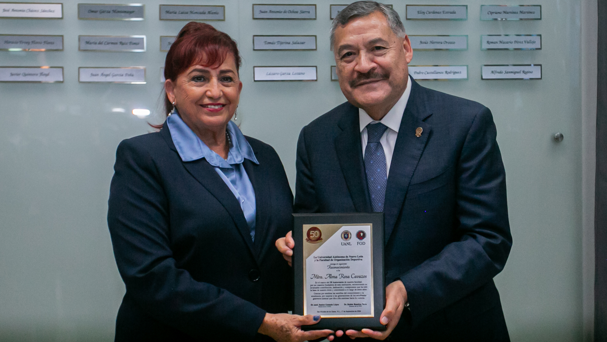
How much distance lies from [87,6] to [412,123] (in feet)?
6.02

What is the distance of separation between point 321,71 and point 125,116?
107 centimetres

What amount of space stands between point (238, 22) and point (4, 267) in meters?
1.78

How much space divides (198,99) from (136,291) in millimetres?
692

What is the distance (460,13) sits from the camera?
2728 mm

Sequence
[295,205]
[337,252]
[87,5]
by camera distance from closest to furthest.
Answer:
1. [337,252]
2. [295,205]
3. [87,5]

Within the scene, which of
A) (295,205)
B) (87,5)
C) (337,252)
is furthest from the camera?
(87,5)

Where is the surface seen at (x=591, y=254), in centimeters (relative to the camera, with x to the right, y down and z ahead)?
(160, 46, 280)

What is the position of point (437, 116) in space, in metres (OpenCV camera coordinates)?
(0.47, -0.19, 1.78)

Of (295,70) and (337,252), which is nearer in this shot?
(337,252)

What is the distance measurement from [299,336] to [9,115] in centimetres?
202

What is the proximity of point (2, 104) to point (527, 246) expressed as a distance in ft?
9.62

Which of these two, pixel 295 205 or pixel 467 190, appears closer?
pixel 467 190

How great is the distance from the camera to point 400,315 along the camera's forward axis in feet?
5.19

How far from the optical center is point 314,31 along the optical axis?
8.83 feet

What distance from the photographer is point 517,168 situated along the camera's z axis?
281 centimetres

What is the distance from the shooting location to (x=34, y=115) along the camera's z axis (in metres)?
2.62

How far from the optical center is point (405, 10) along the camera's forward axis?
2721 mm

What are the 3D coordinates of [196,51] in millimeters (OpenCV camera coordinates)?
(-383, -427, 1803)

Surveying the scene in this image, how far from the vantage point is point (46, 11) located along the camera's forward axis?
2.58 metres

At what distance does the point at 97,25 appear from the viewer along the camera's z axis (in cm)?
260

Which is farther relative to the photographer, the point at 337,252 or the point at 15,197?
the point at 15,197

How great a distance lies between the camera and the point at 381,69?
1760 millimetres
